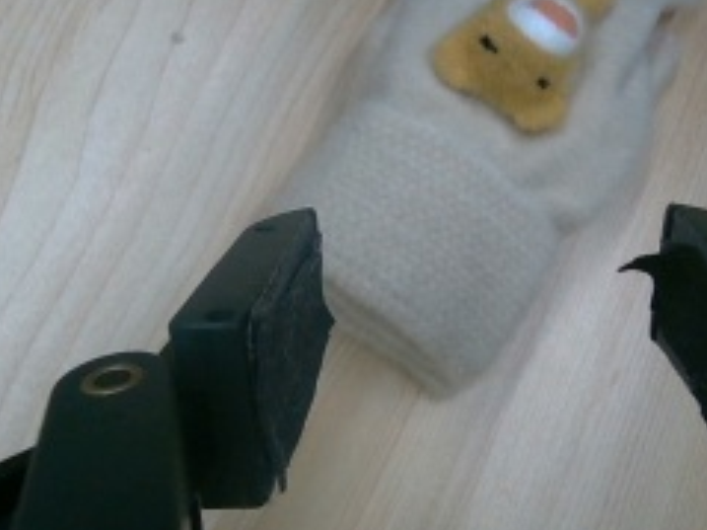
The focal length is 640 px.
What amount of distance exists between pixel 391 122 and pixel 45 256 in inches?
4.27

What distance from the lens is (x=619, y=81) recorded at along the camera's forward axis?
18.7 cm

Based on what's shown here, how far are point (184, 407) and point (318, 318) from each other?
0.090 feet

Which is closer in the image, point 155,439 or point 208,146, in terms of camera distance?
point 155,439

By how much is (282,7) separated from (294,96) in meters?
0.035

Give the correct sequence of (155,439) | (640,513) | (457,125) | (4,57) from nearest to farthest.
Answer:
(155,439) < (457,125) < (640,513) < (4,57)

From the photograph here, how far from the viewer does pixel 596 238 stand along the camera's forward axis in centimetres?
21.5

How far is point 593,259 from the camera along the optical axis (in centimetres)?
21.3

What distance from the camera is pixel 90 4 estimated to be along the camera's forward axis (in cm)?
22.3

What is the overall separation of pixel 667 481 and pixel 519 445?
5.2cm

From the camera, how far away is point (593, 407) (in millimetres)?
200

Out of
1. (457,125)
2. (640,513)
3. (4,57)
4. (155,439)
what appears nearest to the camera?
(155,439)

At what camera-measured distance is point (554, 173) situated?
6.85 inches

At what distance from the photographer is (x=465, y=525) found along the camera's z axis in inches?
7.40

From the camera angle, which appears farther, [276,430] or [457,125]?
[457,125]

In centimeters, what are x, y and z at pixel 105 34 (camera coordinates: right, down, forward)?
(-7.9, -7.5, 22.0)

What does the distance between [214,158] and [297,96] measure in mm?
35

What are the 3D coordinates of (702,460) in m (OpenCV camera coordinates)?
(0.116, 0.065, 0.198)

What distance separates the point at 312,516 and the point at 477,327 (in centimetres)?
7.2

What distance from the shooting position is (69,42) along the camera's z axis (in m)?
0.218

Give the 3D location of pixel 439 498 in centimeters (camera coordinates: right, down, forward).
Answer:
(2.6, 7.0, 19.0)

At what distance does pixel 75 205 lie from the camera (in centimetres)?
20.4

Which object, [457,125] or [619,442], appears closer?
[457,125]
